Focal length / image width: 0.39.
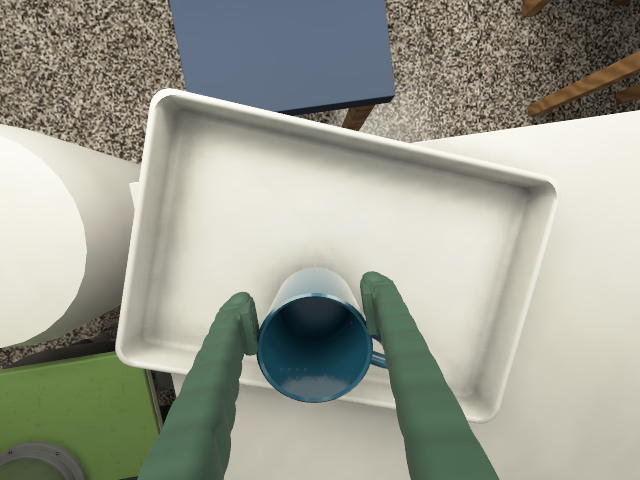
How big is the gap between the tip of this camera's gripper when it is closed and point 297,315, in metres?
0.076

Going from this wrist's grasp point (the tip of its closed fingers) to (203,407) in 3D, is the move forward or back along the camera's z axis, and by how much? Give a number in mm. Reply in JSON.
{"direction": "back", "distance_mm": 129}

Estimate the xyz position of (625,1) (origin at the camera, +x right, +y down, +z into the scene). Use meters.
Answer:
(1.139, -0.889, 1.001)

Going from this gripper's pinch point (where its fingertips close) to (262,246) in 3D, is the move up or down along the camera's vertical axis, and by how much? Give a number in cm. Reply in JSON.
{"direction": "up", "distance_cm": 4.9}

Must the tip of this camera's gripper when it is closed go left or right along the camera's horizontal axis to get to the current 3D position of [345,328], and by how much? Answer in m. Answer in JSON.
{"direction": "right", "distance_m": 0.036}

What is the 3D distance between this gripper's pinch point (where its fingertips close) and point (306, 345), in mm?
82

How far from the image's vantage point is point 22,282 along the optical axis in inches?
17.37

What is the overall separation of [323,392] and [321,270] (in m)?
0.110

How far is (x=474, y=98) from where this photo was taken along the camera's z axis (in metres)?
1.032

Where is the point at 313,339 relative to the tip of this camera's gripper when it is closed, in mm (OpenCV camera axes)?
(2, 55, 73)

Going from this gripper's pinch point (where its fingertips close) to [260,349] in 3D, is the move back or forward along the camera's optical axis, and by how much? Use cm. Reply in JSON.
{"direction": "back", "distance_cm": 2.2}

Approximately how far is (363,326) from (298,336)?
117 mm

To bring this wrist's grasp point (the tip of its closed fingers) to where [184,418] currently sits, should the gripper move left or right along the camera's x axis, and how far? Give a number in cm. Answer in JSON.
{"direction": "left", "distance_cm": 3.9}

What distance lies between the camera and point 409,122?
3.378 feet

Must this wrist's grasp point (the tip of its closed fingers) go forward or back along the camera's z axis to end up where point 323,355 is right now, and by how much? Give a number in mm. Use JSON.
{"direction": "forward", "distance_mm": 41}

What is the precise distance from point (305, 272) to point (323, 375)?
0.095m

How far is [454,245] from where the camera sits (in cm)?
31.8

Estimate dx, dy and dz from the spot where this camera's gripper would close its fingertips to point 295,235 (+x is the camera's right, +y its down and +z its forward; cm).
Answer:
(-1.9, -6.1, 8.1)

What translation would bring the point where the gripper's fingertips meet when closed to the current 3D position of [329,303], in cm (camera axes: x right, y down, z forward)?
(1.9, 1.4, 6.8)

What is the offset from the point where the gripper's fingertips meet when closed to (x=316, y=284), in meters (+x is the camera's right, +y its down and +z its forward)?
(0.006, -0.019, -0.003)
